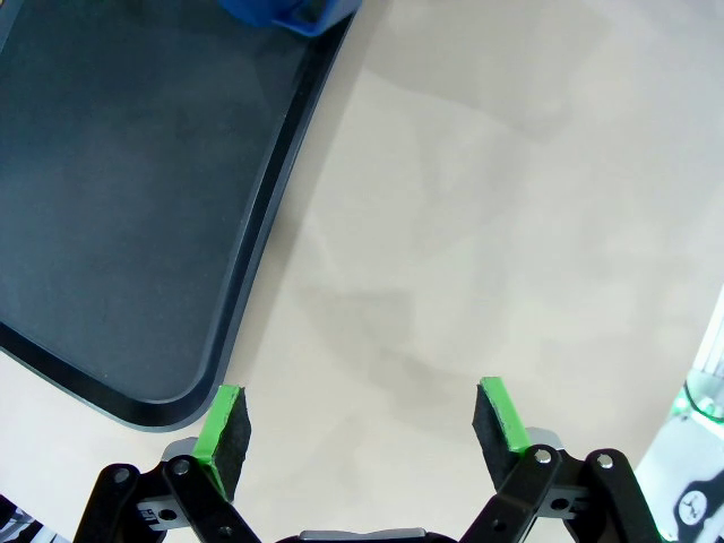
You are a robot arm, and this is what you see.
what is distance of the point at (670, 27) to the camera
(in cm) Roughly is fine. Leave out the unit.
18
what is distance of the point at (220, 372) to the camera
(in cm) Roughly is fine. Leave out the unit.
21
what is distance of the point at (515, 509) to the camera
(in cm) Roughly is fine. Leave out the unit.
7
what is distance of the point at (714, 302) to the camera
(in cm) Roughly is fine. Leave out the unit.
22
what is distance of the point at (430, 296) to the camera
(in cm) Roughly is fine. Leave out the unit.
21
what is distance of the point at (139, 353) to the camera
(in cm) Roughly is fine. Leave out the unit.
22
